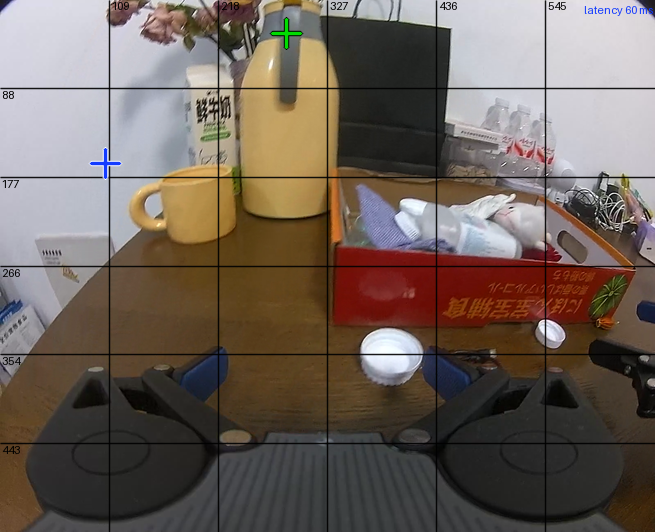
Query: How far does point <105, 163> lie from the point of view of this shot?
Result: 59.9 centimetres
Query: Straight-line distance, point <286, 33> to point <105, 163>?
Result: 63.0 centimetres
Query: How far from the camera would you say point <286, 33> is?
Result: 25.3 centimetres
